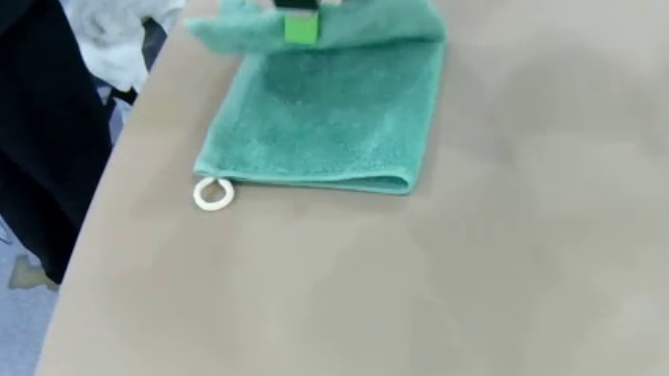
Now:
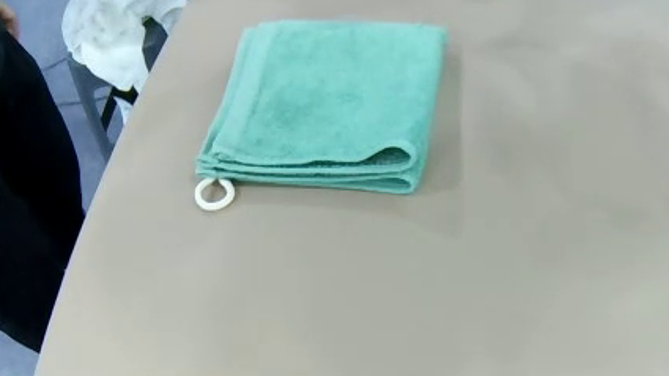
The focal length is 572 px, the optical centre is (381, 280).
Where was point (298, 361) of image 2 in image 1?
[297, 361]
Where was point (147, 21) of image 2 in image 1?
[146, 21]
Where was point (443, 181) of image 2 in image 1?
[441, 182]
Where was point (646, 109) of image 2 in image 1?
[644, 109]
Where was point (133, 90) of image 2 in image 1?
[132, 90]
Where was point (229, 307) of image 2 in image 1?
[228, 308]
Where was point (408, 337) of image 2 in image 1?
[407, 338]
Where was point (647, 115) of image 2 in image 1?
[646, 116]
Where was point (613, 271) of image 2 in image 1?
[611, 271]
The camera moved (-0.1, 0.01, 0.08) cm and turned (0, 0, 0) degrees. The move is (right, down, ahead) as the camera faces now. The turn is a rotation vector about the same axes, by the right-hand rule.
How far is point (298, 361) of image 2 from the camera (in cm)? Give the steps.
In image 1: (297, 361)
Lens distortion: small
Without the rotation = (297, 361) rotated by (0, 0, 0) degrees = (297, 361)
Parallax in x = 297 − 298 = -1 px, too small to triangulate
Depth ≈ 35.4 cm
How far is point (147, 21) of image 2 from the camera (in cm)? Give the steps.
In image 1: (146, 21)
Lens distortion: too large to triangulate
Depth ≈ 124.2 cm
